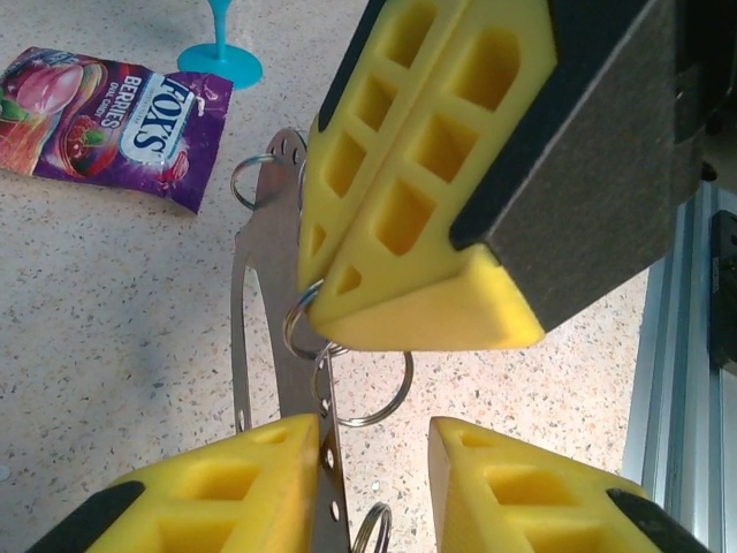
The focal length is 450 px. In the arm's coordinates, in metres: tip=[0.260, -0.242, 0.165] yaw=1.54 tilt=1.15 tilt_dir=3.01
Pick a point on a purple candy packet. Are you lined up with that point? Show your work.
Purple candy packet: at (83, 118)
Where the gripper would land if it went straight down: (303, 542)
Error right in the image ~ -0.176 m
Error up in the image ~ 0.234 m
Image right, in the arm's axes = (cos(yaw), sin(yaw)) = (cos(1.54), sin(1.54)) = (0.031, 1.000)
Image up, in the arm's axes = (-sin(yaw), cos(yaw)) = (-1.000, 0.031)
Move = error right * image right + error up * image up = -0.176 * (0.031, 1.000) + 0.234 * (-1.000, 0.031) = (-0.239, -0.169) m
Goal = tip + move = (0.260, -0.242) + (-0.239, -0.169) = (0.021, -0.411) m
Length of the move = sqrt((-0.239)**2 + (-0.169)**2) = 0.293 m
Lined up (within 0.02 m)? 0.293 >= 0.02, so no
